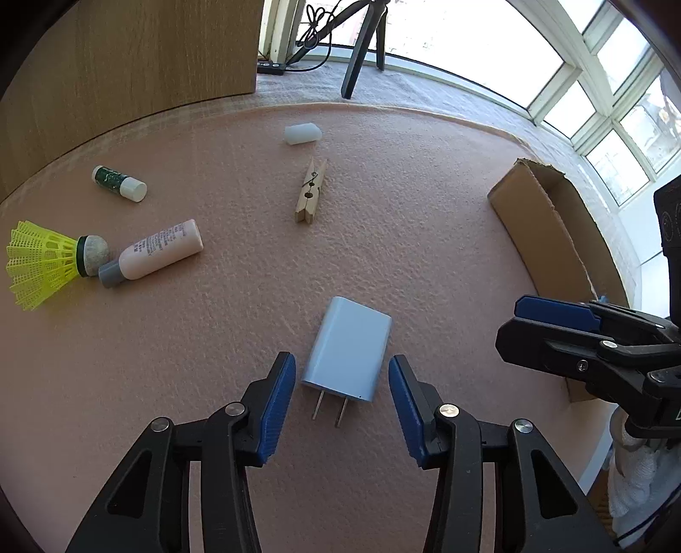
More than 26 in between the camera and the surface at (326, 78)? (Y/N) N.
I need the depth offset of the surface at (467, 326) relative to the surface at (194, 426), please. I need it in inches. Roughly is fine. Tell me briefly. 4 in behind.
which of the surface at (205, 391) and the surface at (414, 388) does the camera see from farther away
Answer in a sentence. That's the surface at (205, 391).
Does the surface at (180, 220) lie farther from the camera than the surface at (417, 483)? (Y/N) Y.
